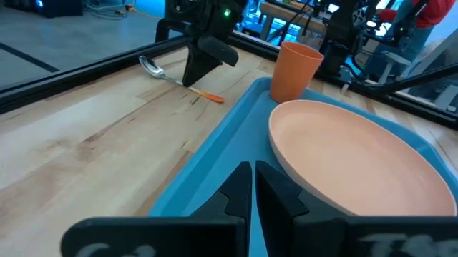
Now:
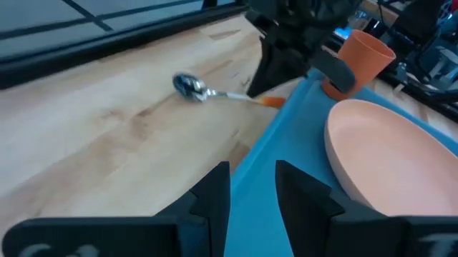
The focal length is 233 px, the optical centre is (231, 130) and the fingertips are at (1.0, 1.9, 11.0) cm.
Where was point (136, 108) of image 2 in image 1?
[84, 135]
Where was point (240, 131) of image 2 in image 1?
[190, 141]
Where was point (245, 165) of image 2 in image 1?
[186, 171]
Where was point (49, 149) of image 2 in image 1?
out of view
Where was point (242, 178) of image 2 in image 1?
[181, 183]
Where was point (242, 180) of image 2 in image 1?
[181, 185]
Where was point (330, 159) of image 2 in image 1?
[278, 160]
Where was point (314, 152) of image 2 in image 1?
[264, 154]
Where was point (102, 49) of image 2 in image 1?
[48, 88]
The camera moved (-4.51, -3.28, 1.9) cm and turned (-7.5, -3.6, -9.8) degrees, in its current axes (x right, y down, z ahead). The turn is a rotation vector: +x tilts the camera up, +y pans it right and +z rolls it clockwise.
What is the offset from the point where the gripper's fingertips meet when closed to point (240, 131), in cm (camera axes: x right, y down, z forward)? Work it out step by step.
In image 1: (190, 141)
Lens distortion: small
With the camera's turn undone = (190, 141) rotated by (7.5, 3.6, 9.8) degrees = (206, 105)
Shift in x = 206 − 240 = -34 px
Pixels from centre = 206 − 231 = -25 px
Depth = (focal length × move right − pixels from centre × move ahead) ÷ shift = (233 × (-4.51) − (-25) × 1.9) ÷ (-34) = (-1050.83 − (-47.5)) ÷ (-34) = -1003.33 ÷ (-34) = 29.5 cm
Right of the camera = (x − centre x) × depth ÷ focal length = (240 − 231) × 29.5 ÷ 233 = 1.1 cm
Down from the camera = (y − centre y) × depth ÷ focal length = (131 − 130) × 29.5 ÷ 233 = 0.1 cm
From the fingertips = (right, down, depth) − fingertips = (1.1, 0.1, 29.5) − (1.0, 1.9, 11.0) = (0.1, -1.8, 18.5) cm
Between the fingers? no
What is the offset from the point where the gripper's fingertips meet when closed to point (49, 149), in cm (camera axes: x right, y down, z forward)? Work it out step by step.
In image 1: out of view, so can't triangulate
Depth by eye ≈ 19.2 cm
Right of the camera ≈ -15.3 cm
Down from the camera ≈ 1.6 cm
From the fingertips = (right, down, depth) − fingertips = (-15.3, 1.6, 19.2) − (1.0, 1.9, 11.0) = (-16.3, -0.3, 8.2) cm
Between the fingers? no
